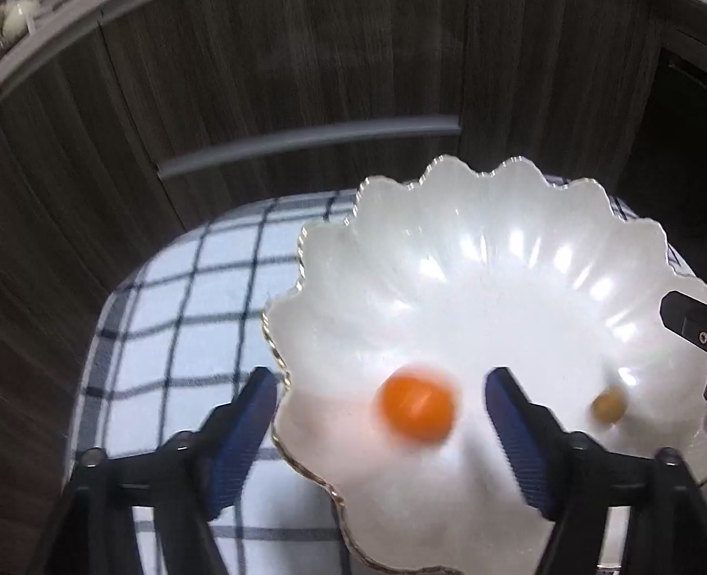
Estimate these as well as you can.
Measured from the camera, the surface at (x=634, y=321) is 18.9 centimeters away.
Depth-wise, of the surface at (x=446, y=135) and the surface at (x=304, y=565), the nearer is the surface at (x=304, y=565).
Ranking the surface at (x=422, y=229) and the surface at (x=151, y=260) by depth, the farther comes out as the surface at (x=151, y=260).
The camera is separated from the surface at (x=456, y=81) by 48.5 centimeters.
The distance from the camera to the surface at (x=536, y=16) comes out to 37.1 centimeters.
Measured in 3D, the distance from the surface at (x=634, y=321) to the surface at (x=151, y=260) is 43.8 centimeters.
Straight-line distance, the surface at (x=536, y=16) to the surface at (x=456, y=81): 19.2 centimeters.
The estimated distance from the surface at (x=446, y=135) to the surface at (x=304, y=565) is 63.4 centimeters.
